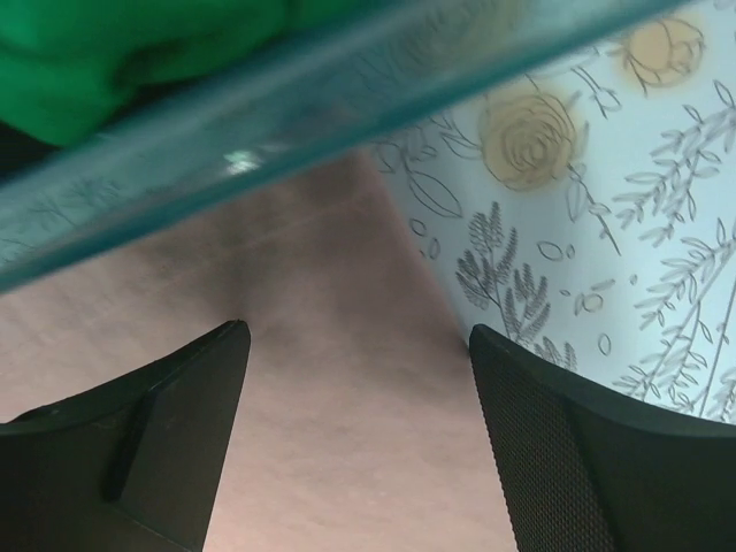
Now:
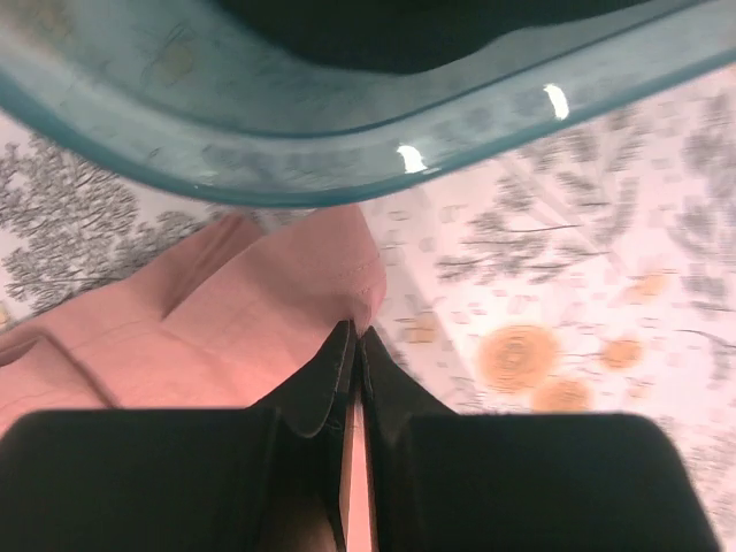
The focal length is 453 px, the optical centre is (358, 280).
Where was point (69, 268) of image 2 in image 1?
out of view
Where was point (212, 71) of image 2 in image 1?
out of view
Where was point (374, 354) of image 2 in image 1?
on the gripper
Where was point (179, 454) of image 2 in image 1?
on the gripper
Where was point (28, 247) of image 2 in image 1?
out of view
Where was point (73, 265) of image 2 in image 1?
out of view
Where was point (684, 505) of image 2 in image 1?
on the gripper
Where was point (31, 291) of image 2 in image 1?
out of view
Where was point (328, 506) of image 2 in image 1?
on the gripper
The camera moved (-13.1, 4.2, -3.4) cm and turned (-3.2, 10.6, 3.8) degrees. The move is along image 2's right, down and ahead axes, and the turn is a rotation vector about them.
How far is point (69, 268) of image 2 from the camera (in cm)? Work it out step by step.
Same point in image 1: out of view, so can't triangulate
Depth ≈ 17.9 cm
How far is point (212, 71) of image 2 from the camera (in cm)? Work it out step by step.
Same point in image 1: out of view, so can't triangulate
Depth ≈ 15.5 cm
